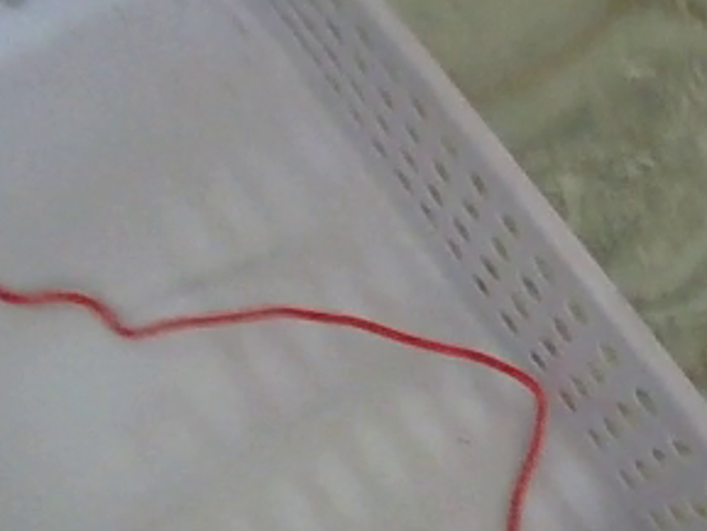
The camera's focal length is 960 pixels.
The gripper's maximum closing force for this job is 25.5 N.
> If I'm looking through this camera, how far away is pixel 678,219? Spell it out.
thirty-four centimetres
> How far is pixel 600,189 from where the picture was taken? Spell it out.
thirty-four centimetres
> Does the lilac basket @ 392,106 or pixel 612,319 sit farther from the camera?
the lilac basket @ 392,106
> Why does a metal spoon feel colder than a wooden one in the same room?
Metal conducts heat away from your hand faster than wood does.
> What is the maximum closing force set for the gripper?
25.5 N
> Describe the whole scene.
A red cord or string runs across the inside of a pale plastic basket, bending sharply near the side wall. The wall has rows of small holes, and a mottled greenish surface is visible outside it. The image is somewhat blurry.
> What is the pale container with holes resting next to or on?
A mottled greenish surface
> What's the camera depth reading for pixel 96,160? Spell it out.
thirty-four centimetres
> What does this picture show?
It shows a close view of a red string lying in a pale container with a perforated side.
